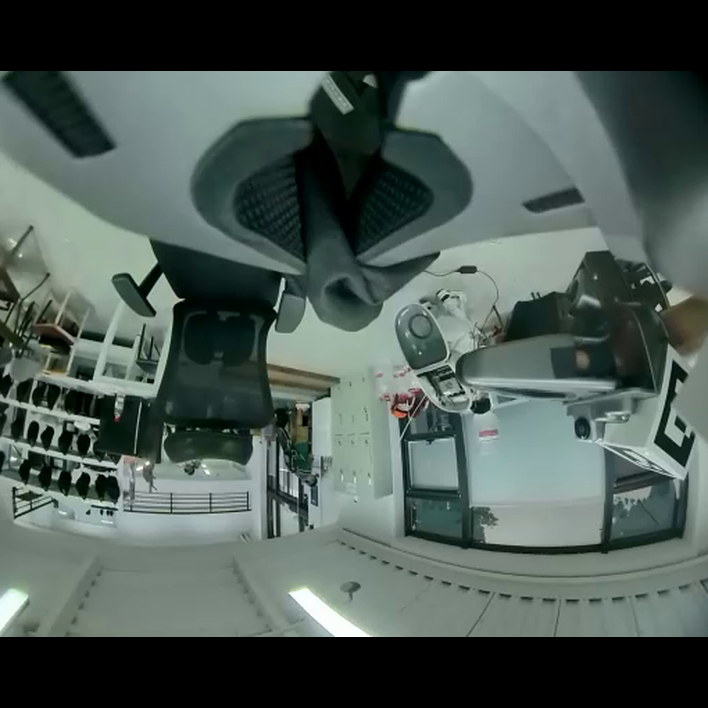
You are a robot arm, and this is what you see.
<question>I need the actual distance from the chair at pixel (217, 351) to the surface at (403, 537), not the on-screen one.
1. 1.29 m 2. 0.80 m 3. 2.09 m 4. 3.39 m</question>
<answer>4</answer>
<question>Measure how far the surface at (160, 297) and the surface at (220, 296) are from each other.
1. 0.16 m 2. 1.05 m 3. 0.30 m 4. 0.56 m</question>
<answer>2</answer>
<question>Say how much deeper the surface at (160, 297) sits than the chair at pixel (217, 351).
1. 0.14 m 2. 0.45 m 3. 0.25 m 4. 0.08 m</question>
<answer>2</answer>
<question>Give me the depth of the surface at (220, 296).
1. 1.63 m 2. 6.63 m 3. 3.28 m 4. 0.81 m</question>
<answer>4</answer>
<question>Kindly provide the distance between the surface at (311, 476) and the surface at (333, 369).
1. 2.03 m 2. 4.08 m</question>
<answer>1</answer>
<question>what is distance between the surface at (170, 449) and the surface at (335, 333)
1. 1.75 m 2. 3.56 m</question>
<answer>1</answer>
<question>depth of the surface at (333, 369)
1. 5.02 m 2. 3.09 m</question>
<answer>2</answer>
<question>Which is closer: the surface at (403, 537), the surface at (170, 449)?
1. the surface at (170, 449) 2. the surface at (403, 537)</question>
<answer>1</answer>
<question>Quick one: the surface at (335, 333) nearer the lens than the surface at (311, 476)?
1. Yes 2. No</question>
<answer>1</answer>
